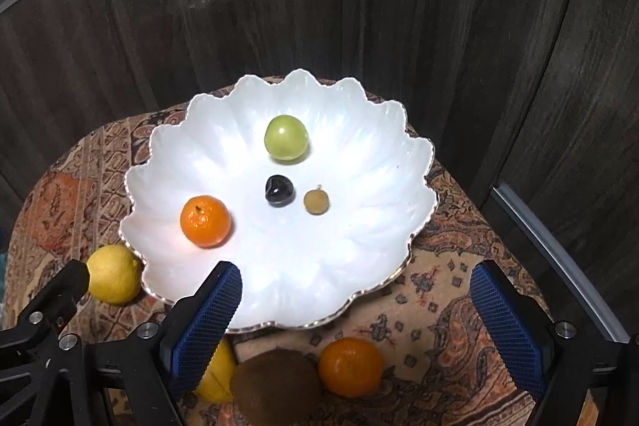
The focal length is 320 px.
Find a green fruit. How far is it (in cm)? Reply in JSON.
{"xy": [286, 135], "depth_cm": 31.8}
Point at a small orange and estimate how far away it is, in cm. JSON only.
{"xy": [352, 365], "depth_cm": 18.6}
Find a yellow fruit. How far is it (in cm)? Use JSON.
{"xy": [112, 267], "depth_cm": 20.4}
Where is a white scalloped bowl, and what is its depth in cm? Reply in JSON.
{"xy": [303, 267], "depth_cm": 26.5}
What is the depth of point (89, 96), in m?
0.397
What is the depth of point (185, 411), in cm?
17.2
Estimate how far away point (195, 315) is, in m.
0.075
